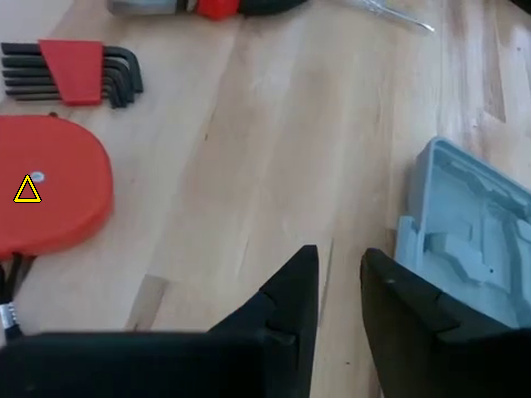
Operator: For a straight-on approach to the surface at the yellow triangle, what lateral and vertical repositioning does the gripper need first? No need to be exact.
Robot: About 124 mm to the left and 12 mm up.
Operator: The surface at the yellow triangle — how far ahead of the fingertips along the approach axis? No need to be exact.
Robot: About 39 mm.
